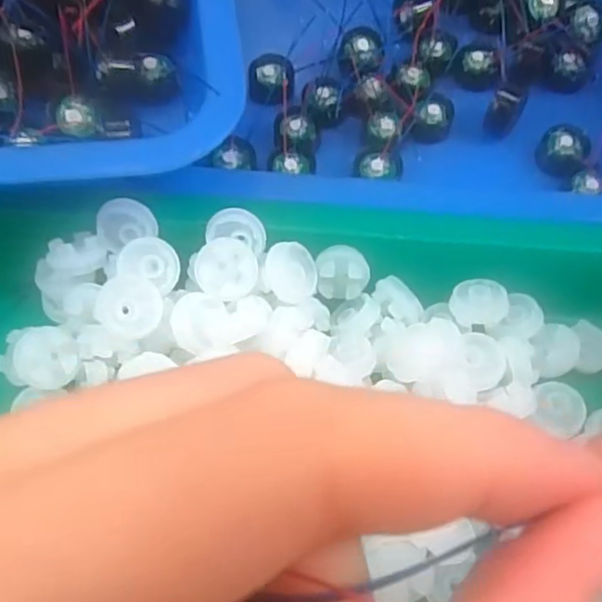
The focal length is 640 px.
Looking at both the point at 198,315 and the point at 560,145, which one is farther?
the point at 560,145

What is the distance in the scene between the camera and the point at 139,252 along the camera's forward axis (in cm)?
22.2

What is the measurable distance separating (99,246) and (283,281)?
0.07 meters

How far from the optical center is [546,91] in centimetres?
31.9

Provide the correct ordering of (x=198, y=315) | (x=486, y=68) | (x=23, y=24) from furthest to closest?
(x=486, y=68), (x=23, y=24), (x=198, y=315)

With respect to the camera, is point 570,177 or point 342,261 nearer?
point 342,261

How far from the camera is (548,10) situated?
315 mm

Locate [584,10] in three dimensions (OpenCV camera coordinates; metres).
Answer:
(0.134, -0.136, 0.315)

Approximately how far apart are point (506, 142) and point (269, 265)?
147mm

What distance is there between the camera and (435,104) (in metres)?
0.30

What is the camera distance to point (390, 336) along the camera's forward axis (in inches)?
9.15

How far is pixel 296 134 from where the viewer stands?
0.29m

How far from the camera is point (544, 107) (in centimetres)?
31.6

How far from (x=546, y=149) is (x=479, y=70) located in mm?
54

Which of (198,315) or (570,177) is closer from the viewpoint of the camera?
(198,315)

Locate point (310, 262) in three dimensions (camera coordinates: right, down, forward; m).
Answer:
(0.003, -0.013, 0.230)

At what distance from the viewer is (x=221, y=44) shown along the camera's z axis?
0.24 meters

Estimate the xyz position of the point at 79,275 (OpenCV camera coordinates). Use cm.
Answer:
(-8.0, -0.9, 23.0)

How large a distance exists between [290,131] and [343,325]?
0.10 meters

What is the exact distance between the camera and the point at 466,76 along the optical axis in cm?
31.9

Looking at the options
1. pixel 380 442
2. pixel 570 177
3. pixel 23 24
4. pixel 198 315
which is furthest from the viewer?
pixel 570 177

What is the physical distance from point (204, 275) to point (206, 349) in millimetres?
27

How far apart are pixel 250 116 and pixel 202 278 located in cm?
10.3
